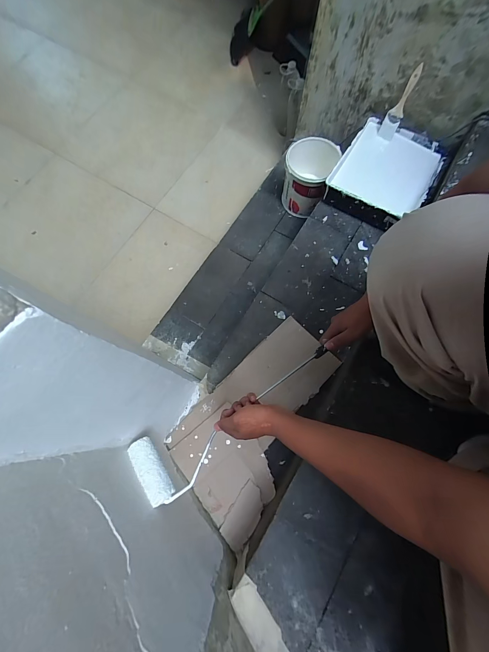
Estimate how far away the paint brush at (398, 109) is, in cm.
91.6
